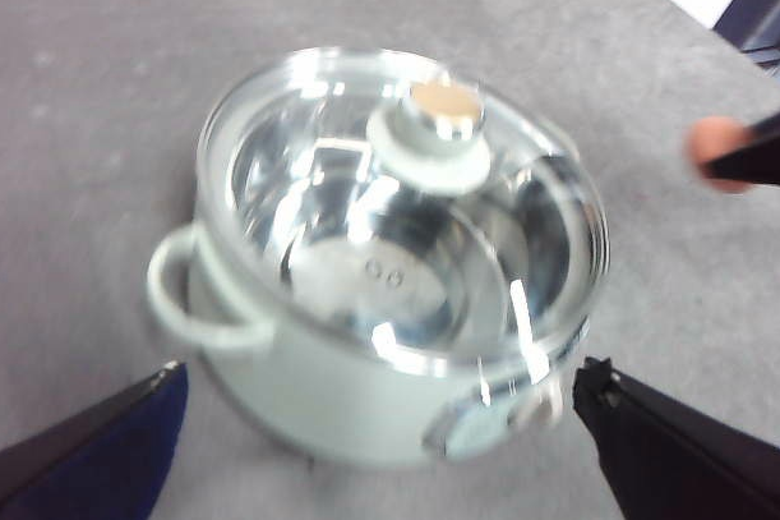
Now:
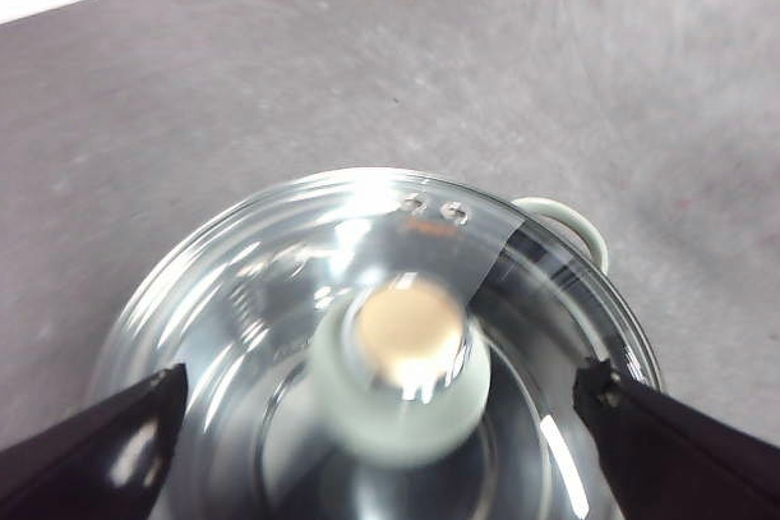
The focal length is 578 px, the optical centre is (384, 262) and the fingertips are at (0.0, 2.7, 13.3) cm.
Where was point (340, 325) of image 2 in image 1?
[397, 107]
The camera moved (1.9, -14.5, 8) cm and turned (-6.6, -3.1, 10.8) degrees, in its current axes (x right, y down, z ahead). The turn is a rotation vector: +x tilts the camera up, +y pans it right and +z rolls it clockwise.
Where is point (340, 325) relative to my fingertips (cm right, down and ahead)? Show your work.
Same point in image 1: (397, 107)
Lens distortion: small
Corrected for the turn = (397, 107) rotated by (6.6, 3.1, -10.8) degrees = (392, 30)
Shift in y = 30 - 325 = -295 px
Pixels from centre = 30 - 262 = -232 px
Depth = (focal length × move down - pixels from centre × move ahead) / shift = (578 × (-14.5) - (-232) × 8) / (-295) = (-8381 - (-1856)) / (-295) = -6525 / (-295) = 22.1 cm
Right of the camera = (x - centre x) × depth / focal length = (340 - 384) × 22.1 / 578 = -1.7 cm
Down from the camera = (y - centre y) × depth / focal length = (325 - 262) × 22.1 / 578 = 2.4 cm
From the fingertips = (right, down, depth) - fingertips = (-1.7, 2.4, 22.1) - (0.0, 2.7, 13.3) = (-1.7, -0.3, 8.8) cm
Would the fingertips close on that exact spot? no
